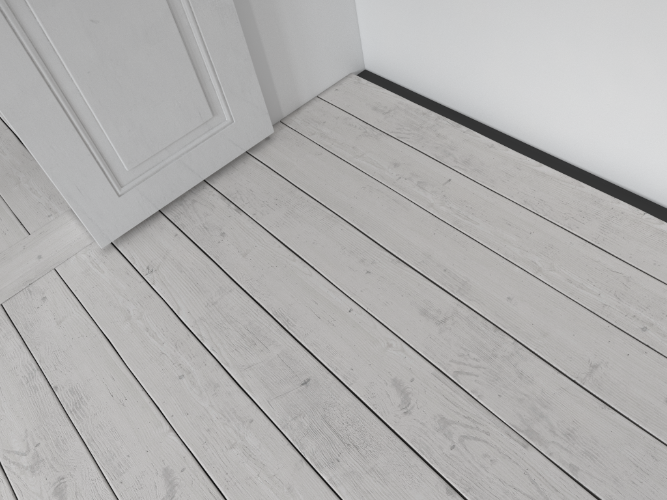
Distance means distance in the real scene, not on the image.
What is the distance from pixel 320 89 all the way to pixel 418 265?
0.88 meters

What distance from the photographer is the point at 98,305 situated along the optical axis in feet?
5.27

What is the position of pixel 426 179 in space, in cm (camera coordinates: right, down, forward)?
(28, -20, 170)

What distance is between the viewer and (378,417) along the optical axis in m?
1.27

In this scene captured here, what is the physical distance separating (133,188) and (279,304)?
58cm

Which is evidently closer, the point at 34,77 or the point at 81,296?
the point at 34,77

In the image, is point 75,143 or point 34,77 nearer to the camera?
point 34,77

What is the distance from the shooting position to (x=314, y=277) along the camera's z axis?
60.5 inches

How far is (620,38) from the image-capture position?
52.2 inches

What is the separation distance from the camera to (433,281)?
1.47 metres

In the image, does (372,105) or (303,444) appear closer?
(303,444)

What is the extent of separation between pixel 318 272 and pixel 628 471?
2.75 ft

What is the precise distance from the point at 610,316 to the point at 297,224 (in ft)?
2.78

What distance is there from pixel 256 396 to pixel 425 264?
1.77 feet

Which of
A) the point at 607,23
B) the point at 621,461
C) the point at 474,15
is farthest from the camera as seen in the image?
the point at 474,15

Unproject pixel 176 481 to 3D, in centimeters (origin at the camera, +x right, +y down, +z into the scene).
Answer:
(-34, 50, 124)

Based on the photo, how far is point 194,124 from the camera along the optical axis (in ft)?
5.61

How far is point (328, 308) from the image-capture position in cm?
146

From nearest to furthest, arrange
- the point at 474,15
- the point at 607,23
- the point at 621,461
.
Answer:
the point at 621,461 < the point at 607,23 < the point at 474,15

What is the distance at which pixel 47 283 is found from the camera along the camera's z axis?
1.70 m

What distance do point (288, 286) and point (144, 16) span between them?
2.54ft

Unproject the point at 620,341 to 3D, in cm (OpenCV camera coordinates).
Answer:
(63, 21, 127)

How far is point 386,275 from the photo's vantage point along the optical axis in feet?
4.92
